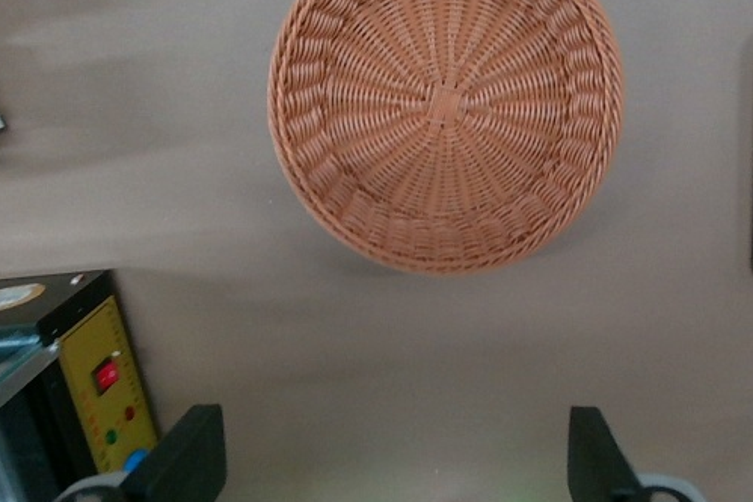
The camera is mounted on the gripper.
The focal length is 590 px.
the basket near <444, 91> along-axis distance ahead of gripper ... 38 centimeters
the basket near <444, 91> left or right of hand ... right
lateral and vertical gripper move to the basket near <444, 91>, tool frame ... right: 1 centimeter / up: 11 centimeters
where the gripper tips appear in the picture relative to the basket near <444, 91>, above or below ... below
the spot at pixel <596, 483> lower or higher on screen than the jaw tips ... lower
